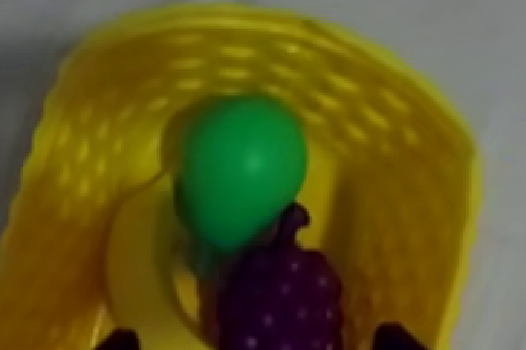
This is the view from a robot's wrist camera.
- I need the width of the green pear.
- 6.1cm
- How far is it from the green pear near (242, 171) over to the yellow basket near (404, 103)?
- 8.0cm
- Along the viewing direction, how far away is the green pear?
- 27.3cm
